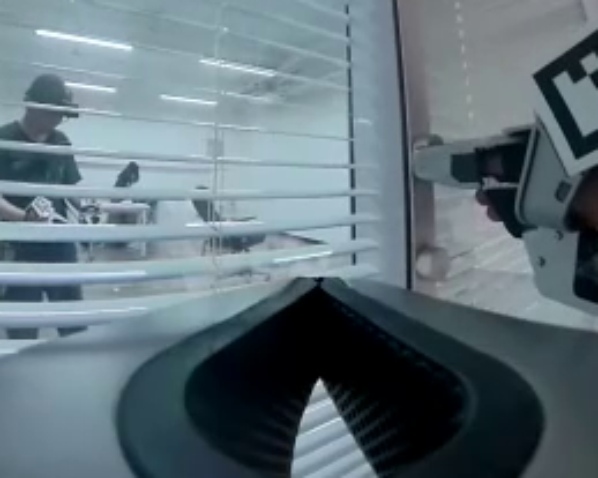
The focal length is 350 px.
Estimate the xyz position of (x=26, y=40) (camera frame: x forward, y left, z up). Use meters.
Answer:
(0.133, 0.144, 0.090)

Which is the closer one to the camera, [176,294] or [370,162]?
[176,294]

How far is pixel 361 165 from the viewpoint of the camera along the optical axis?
0.852ft

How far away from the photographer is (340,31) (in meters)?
0.234

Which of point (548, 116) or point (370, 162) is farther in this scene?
point (370, 162)

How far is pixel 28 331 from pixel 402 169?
0.272 metres

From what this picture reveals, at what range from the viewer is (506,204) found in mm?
211

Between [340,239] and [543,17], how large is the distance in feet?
2.205

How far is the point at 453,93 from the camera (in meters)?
0.337

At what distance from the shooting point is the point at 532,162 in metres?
0.157

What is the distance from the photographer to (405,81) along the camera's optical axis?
0.266m

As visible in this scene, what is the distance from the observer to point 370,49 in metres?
0.250

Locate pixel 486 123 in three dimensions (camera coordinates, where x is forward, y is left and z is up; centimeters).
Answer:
(37.7, -23.2, 13.0)

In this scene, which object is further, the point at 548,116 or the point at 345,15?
the point at 345,15

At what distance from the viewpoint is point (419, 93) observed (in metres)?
0.275

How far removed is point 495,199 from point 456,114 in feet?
0.564

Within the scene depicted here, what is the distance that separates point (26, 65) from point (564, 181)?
0.903 ft

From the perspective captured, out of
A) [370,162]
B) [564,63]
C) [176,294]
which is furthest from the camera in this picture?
[370,162]

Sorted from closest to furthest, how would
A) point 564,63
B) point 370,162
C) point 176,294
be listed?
point 564,63
point 176,294
point 370,162

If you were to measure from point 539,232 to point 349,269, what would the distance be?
0.434ft

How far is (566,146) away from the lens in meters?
0.133

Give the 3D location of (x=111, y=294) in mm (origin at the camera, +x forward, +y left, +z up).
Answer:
(184, 100, -34)

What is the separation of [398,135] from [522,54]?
386mm
